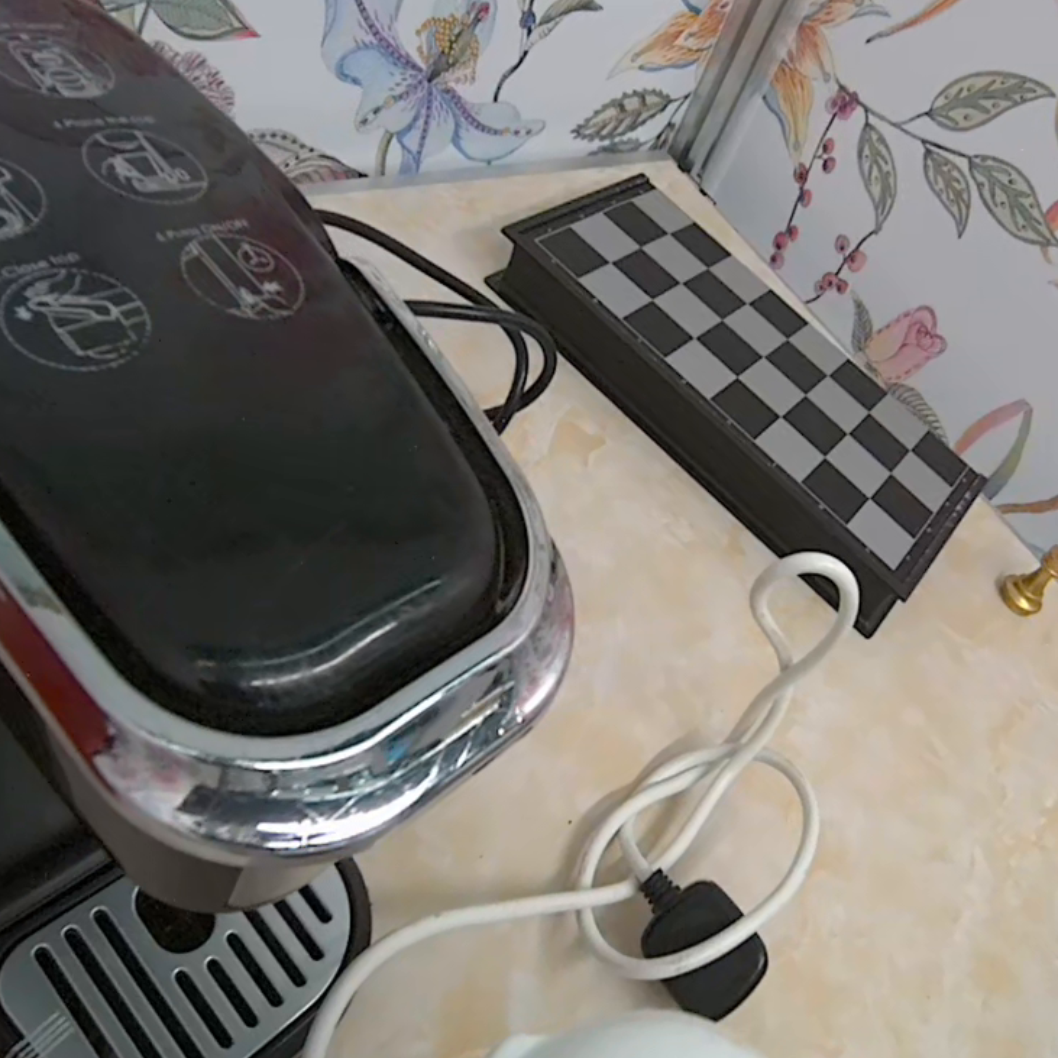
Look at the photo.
Query: longest dimension the chessboard
(in metres) Number only.
Result: 0.314
Query: Report the depth value at the chessboard. (in metres) Number only.
Result: 0.590
